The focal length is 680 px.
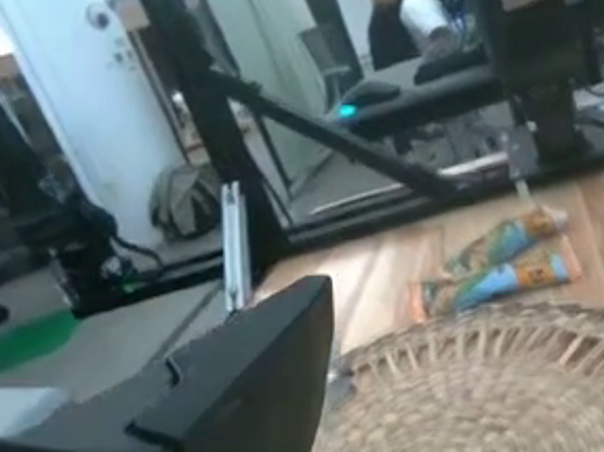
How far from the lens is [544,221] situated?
0.59 m

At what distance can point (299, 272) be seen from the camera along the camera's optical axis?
2.533ft

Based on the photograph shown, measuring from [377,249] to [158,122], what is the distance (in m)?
3.99

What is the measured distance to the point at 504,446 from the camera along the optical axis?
0.37 m

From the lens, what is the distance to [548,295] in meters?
0.50

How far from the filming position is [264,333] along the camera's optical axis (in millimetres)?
85

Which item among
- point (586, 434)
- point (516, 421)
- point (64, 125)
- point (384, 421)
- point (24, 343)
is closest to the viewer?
point (586, 434)

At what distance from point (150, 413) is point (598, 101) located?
2.772 ft

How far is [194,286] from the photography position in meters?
0.87

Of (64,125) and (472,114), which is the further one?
(64,125)

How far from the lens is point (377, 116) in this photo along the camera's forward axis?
121.7 cm

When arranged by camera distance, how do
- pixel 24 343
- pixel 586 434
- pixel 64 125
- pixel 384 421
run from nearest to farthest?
pixel 586 434 → pixel 384 421 → pixel 24 343 → pixel 64 125

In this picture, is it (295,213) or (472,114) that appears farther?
(472,114)

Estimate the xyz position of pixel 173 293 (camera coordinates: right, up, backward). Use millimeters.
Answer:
(-148, -80, -885)

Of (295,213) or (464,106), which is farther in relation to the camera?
(464,106)

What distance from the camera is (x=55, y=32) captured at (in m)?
4.18

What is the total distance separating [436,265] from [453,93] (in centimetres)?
62.7

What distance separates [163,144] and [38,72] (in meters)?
0.81

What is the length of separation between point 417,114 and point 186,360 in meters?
1.17

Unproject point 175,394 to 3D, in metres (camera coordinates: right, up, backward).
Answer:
(-0.012, -0.016, -0.072)

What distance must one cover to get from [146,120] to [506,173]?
13.033 ft

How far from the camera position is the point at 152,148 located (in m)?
4.48

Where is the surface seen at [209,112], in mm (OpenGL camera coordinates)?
(-97, 125, -782)
